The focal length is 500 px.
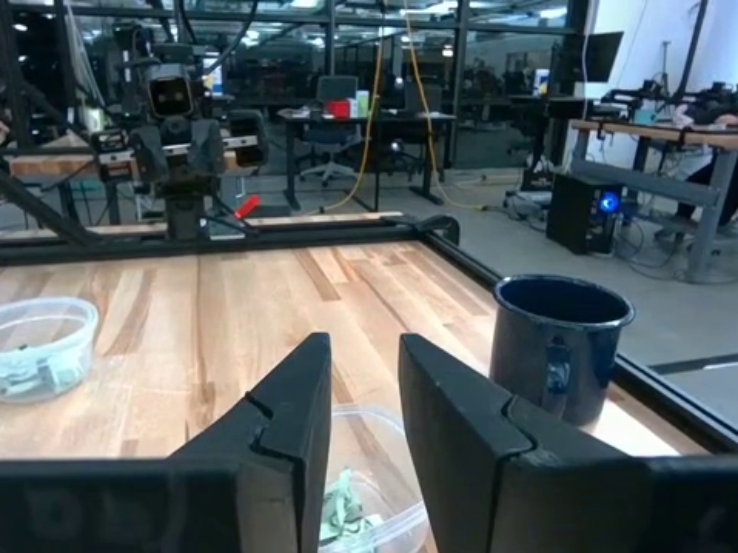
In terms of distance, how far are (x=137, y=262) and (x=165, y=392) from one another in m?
0.333

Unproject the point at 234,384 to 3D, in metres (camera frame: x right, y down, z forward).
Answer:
(-0.114, 0.091, 0.417)

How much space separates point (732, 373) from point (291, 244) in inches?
82.41

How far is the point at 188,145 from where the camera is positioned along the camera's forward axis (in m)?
0.536

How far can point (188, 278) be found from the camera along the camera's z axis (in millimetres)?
632

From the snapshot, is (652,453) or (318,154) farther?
(318,154)

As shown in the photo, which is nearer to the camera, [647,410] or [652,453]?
[652,453]

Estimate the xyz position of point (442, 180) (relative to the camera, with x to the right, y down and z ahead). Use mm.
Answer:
(692, -914, 4881)

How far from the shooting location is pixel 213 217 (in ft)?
2.471

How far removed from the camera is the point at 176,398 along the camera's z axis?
1.292 ft

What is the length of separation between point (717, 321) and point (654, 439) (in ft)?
8.557

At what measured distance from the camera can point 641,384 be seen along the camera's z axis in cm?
43.7

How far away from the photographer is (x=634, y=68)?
401.0 cm

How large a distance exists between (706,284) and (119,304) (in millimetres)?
3297

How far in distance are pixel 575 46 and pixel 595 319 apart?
165.44 inches

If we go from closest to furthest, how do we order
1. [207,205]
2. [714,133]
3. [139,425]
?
1. [139,425]
2. [207,205]
3. [714,133]

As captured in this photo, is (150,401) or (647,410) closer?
(150,401)

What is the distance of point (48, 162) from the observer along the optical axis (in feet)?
4.901

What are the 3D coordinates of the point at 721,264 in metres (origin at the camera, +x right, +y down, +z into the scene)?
(2.212, -0.078, 3.328)

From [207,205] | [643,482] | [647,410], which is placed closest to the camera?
[643,482]

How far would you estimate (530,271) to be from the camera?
3017mm

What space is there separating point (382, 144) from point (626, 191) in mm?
1712

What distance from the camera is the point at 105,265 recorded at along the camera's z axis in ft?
2.156
